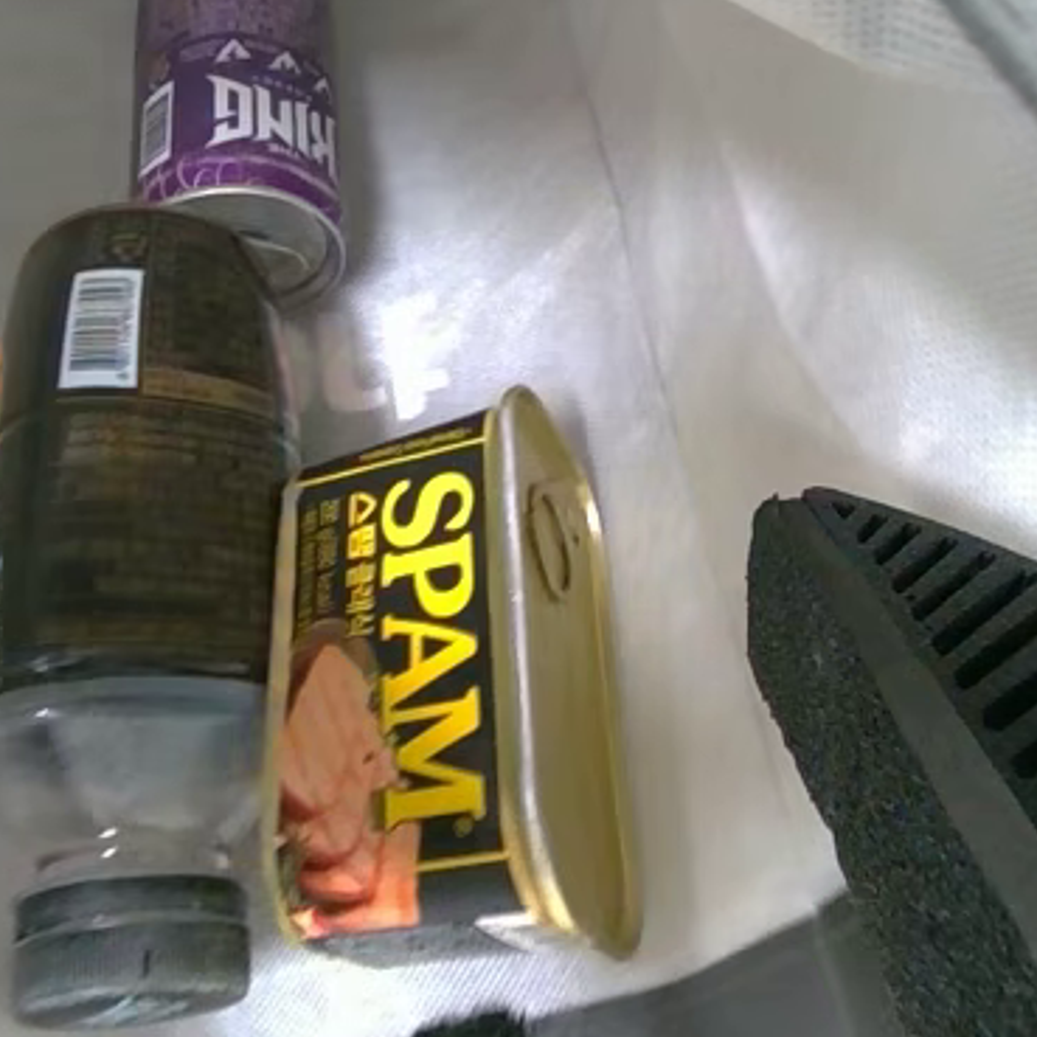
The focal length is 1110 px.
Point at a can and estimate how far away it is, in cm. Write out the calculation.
Location: (229, 49)
Edge pixels: (136, 93), (329, 82)
Size in the image = √((329 − 136)² + (93 − 82)²) = 193 px
Real size ≈ 4.7 cm
Distance from the camera = focal length × real size / size in the image = 1110 × 4.7 / 193 = 27.0 cm
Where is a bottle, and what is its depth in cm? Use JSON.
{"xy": [141, 510], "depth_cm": 20.1}
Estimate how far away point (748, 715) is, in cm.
26.0
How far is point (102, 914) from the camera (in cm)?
17.7
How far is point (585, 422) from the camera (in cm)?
29.6
